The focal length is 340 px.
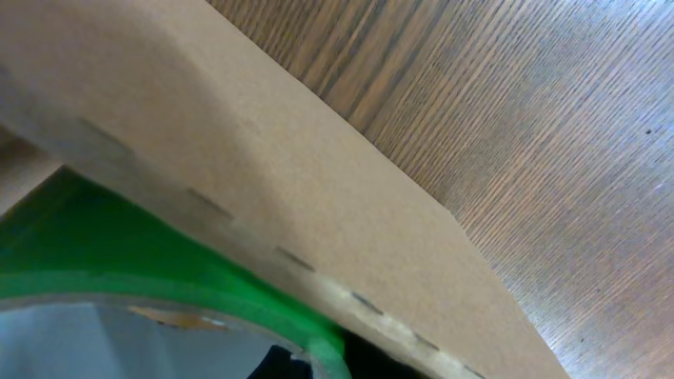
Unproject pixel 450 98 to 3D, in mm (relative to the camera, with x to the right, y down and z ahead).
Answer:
(43, -35, 131)

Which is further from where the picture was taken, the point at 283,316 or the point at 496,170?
the point at 496,170

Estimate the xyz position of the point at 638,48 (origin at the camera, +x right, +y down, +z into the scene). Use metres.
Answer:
(0.113, -0.053, 0.127)

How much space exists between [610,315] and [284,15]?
0.755ft

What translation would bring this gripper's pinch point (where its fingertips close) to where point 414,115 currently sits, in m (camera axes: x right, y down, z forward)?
(0.031, -0.063, 0.038)

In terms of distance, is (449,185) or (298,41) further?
(449,185)

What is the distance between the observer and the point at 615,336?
0.660 ft

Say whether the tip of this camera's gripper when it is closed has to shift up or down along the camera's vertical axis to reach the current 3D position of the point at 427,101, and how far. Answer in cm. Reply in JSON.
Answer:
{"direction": "up", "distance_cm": 6.8}

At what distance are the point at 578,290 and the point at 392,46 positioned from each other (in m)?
0.164

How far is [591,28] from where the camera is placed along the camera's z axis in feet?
0.402

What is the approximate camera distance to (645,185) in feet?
0.507

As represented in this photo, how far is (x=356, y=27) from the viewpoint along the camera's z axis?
0.388 ft

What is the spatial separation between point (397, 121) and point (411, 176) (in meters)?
0.025

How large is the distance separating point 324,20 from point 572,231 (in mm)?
149

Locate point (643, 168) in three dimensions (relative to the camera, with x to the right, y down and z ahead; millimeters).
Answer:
(136, -10, 150)

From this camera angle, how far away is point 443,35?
0.397 feet

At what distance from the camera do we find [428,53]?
0.405 ft

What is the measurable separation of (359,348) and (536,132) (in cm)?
12.0

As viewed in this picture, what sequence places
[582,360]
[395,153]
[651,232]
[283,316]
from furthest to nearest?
[582,360], [651,232], [395,153], [283,316]

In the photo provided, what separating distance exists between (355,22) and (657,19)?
109 millimetres

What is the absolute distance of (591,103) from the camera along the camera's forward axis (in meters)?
0.135

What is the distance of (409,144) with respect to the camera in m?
0.139

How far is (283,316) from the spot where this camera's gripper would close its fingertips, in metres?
0.037

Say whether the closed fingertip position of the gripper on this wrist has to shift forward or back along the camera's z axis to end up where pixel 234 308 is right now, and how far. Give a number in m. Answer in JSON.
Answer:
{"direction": "back", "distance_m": 0.037}

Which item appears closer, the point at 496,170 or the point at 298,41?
the point at 298,41

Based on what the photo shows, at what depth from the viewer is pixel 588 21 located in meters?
0.121

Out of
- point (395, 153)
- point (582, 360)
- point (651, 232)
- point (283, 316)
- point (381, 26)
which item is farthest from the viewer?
point (582, 360)
